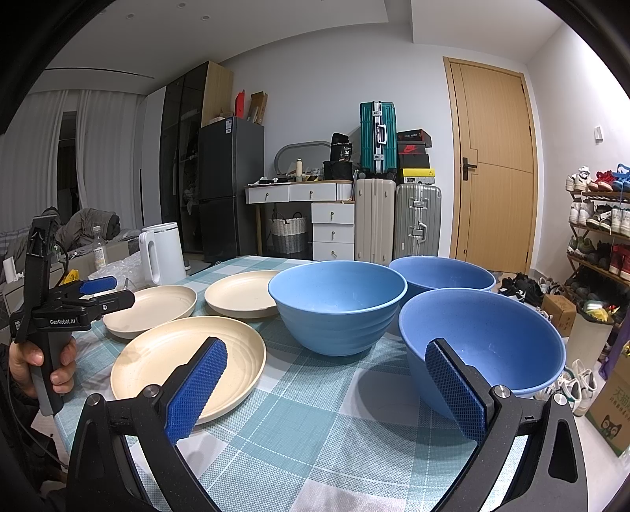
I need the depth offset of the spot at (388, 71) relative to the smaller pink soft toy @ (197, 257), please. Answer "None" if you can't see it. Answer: None
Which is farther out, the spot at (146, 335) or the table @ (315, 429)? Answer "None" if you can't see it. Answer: the spot at (146, 335)
